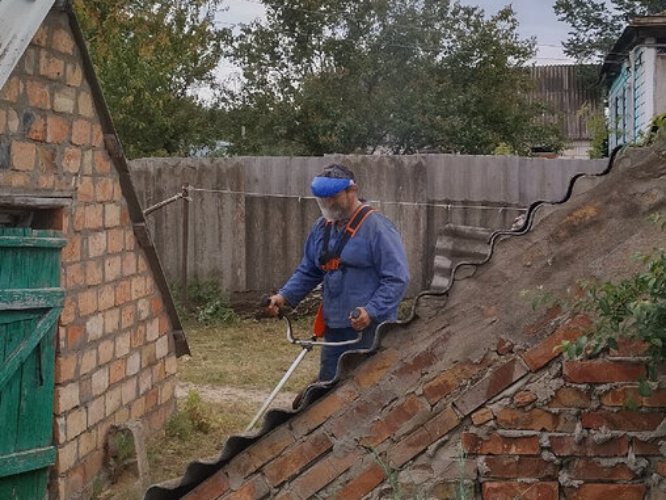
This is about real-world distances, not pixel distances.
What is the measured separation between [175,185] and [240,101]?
635 centimetres

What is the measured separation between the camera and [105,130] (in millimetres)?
7004

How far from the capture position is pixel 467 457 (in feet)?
12.5

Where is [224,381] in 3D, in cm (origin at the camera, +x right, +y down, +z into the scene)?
(-107, 130, 1048)

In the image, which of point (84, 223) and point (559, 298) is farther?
point (84, 223)

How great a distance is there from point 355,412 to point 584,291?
0.97 metres

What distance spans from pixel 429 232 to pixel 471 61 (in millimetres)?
6494

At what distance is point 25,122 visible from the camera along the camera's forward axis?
19.1 ft

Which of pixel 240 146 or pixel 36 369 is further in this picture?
pixel 240 146

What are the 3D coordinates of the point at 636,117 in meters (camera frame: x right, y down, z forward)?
(4.64, -2.02, 15.47)

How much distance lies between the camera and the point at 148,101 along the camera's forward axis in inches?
666

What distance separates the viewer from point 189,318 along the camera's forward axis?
545 inches

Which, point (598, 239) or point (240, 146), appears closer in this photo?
point (598, 239)

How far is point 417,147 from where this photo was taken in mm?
19458

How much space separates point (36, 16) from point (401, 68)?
1405 centimetres

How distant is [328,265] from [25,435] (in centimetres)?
199

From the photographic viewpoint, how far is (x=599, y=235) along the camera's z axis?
12.4 ft

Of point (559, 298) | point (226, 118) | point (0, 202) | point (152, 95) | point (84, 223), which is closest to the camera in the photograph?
point (559, 298)

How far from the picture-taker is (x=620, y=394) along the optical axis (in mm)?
3698

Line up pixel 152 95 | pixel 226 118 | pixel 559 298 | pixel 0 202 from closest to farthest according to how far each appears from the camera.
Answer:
pixel 559 298, pixel 0 202, pixel 152 95, pixel 226 118

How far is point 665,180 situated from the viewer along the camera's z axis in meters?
3.79

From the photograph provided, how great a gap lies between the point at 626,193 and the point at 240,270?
10562 mm

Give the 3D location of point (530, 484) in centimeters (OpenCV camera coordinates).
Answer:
(73, 86, 378)
